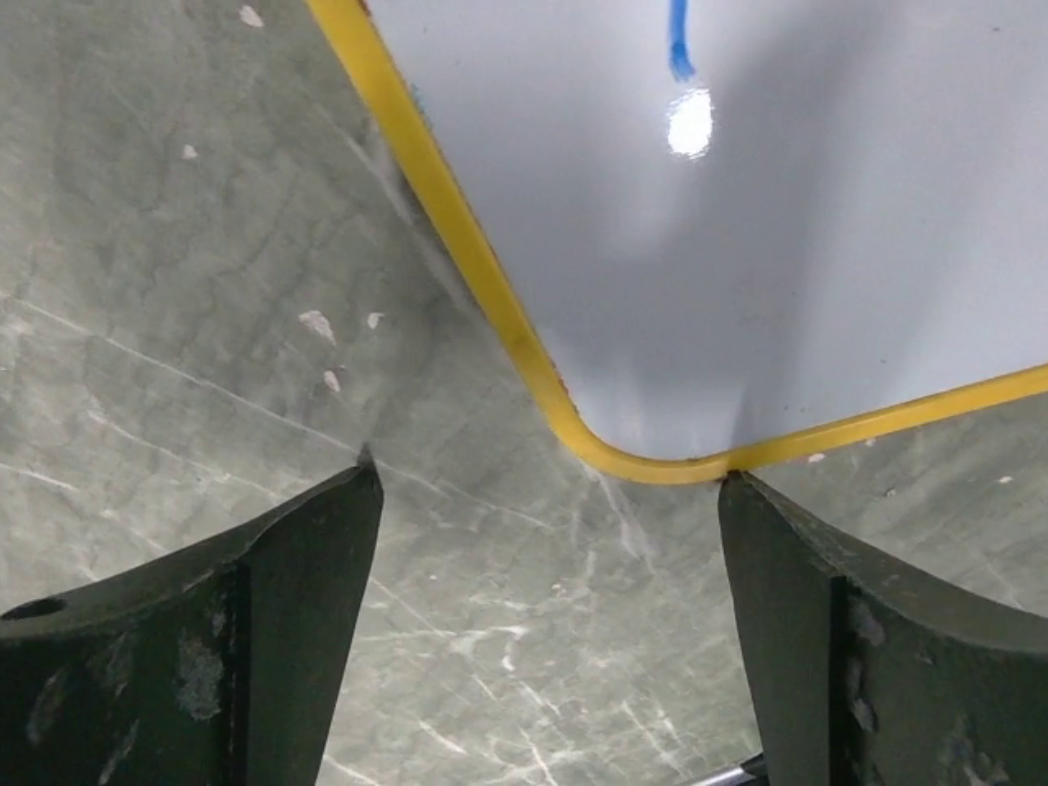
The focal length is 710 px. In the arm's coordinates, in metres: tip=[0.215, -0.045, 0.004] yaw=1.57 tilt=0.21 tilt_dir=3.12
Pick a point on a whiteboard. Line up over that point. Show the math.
Whiteboard: pixel (934, 197)
Where the gripper would land: (544, 474)
Offset right in the image: about 0.061 m
Offset up in the image: about 0.065 m
Image right, in the arm's axes = (cos(yaw), sin(yaw)) = (cos(1.57), sin(1.57)) = (0.001, 1.000)
Image up, in the arm's axes = (-sin(yaw), cos(yaw)) = (-1.000, 0.001)
Move = offset right * image right + offset up * image up = 0.061 * (0.001, 1.000) + 0.065 * (-1.000, 0.001) = (-0.065, 0.061) m
Goal = tip + move = (0.215, -0.045) + (-0.065, 0.061) = (0.150, 0.016) m
Distance to move = sqrt((-0.065)^2 + 0.061^2) = 0.089 m
Already lined up (within 0.02 m)? 0.089 >= 0.02, so no
